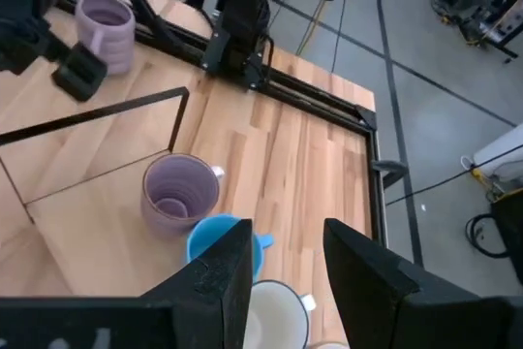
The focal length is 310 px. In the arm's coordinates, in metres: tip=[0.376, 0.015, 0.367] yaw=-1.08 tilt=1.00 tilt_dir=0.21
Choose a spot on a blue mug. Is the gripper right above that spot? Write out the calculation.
Blue mug: at (213, 226)
Where the gripper would land: (155, 339)
Gap right in the picture ≈ 0.031 m
Gap up in the picture ≈ 0.109 m
Picture right, in the arm's axes = (cos(yaw), sin(yaw)) = (cos(-1.08), sin(-1.08)) = (0.471, -0.882)
Picture up, in the arm's axes = (-sin(yaw), cos(yaw)) = (0.882, 0.471)
Move = gap right × picture right + gap up × picture up = 0.031 × (0.471, -0.882) + 0.109 × (0.882, 0.471) = (0.111, 0.024) m
Goal = tip + move = (0.376, 0.015) + (0.111, 0.024) = (0.487, 0.039) m
Length of the move = √(0.111² + 0.024²) = 0.114 m
Lined up (within 0.02 m)? 0.114 ≥ 0.02, so no
